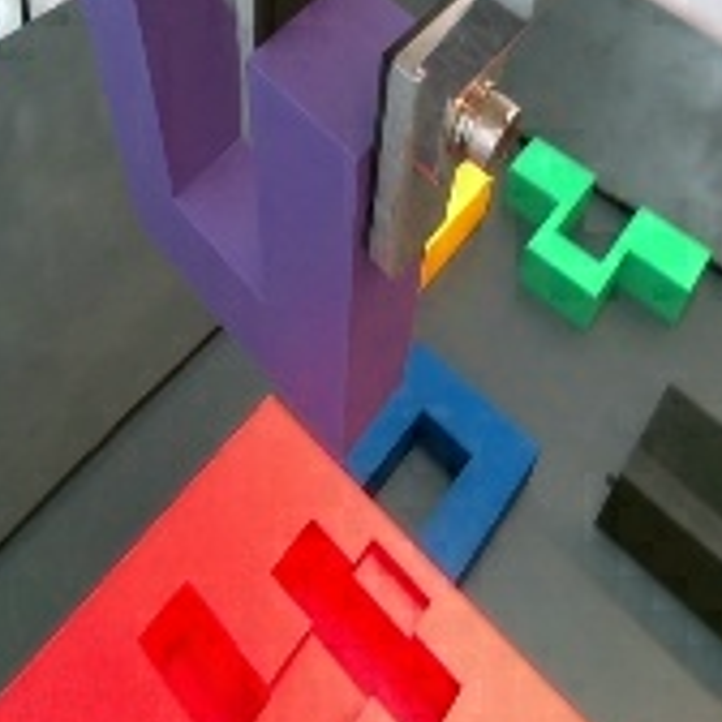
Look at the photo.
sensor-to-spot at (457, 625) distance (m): 0.368
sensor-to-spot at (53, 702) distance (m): 0.326
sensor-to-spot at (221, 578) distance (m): 0.366
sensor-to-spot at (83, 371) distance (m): 0.443
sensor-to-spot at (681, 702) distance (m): 0.416
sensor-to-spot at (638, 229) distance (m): 0.563
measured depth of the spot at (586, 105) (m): 0.628
